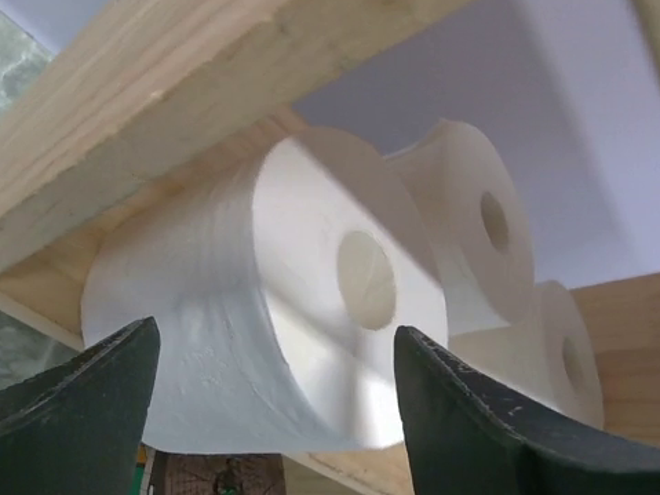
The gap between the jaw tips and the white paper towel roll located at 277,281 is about 15 mm.
